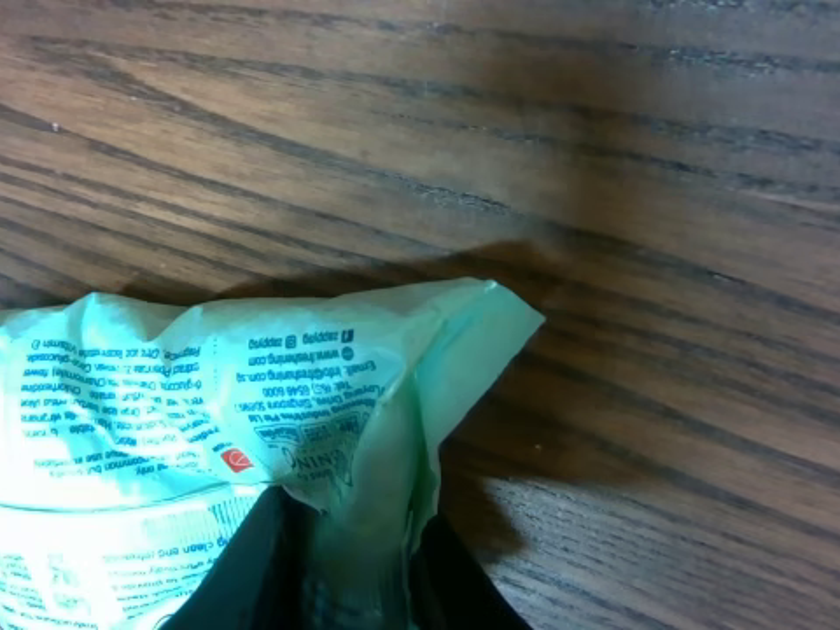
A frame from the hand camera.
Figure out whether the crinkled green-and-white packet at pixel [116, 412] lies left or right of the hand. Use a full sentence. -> From the hand's current position, the crinkled green-and-white packet at pixel [116, 412] is to the left.
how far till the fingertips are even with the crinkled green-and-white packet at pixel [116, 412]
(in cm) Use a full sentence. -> Only counting the approach direction, the crinkled green-and-white packet at pixel [116, 412] is forward of the fingertip plane by 0.9 cm.
